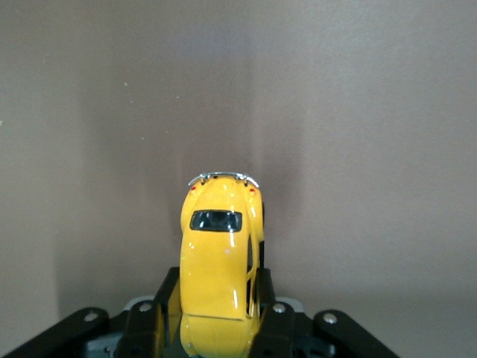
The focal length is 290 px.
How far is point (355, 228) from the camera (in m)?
0.178
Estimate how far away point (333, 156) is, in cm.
17.6
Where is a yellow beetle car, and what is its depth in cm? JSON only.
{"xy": [222, 209], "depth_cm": 14.5}
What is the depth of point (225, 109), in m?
0.181
